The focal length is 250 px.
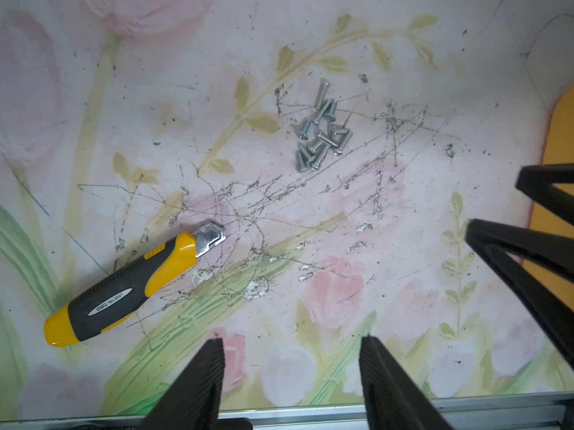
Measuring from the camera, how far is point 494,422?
32.3 cm

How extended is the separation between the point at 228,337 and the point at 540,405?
0.415 metres

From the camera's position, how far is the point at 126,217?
0.221 meters

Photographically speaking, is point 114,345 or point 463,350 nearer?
point 114,345

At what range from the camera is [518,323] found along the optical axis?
0.301 meters

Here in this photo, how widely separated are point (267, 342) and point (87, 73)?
0.877 feet

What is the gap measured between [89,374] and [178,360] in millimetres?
79

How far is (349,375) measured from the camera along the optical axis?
28.2cm

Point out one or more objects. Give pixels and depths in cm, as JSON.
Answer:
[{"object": "yellow-black utility knife", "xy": [130, 290], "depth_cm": 21.3}]

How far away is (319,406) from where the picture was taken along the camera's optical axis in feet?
0.933

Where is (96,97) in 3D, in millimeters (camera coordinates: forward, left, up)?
(202, 149, 86)

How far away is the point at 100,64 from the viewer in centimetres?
19.8

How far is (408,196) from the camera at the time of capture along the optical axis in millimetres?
252

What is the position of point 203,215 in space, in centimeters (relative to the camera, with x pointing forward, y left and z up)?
(23.0, 7.4, 0.0)

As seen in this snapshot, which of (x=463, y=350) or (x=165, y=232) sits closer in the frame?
(x=165, y=232)

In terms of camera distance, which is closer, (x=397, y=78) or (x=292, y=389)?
(x=397, y=78)

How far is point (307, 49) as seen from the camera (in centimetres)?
21.5

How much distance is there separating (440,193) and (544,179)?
0.377ft
